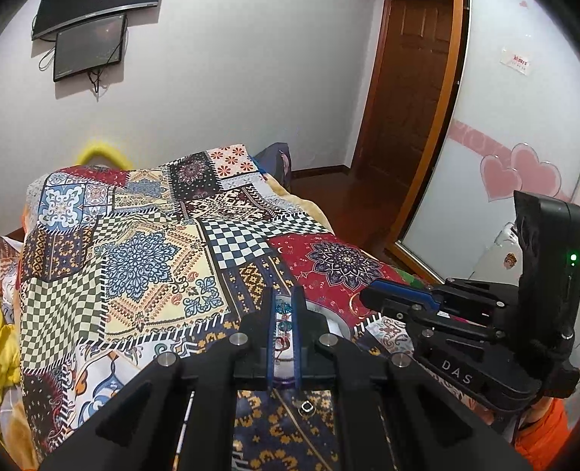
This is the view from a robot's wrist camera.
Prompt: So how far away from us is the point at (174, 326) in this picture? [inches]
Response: 9.4 inches

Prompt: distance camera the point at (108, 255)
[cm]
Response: 28.8 centimetres

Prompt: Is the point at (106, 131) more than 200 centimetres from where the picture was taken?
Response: no

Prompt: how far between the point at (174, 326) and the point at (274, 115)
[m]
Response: 1.570 metres

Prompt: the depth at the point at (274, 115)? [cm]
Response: 148.8 centimetres

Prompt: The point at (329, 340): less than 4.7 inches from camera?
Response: yes

